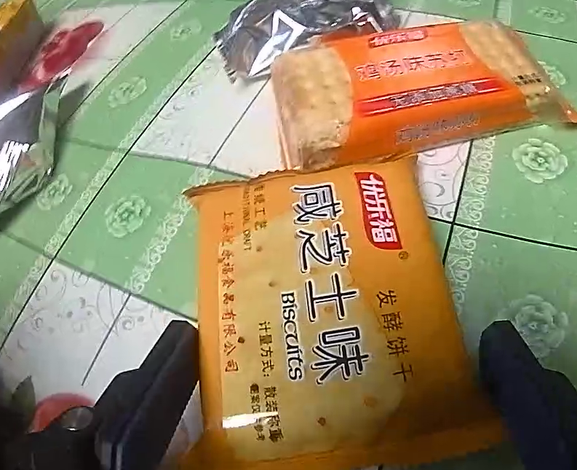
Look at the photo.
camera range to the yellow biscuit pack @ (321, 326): 108 millimetres
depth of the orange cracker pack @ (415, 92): 150 millimetres
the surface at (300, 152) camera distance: 154 millimetres
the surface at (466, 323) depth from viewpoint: 122 millimetres
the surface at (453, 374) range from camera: 97 millimetres
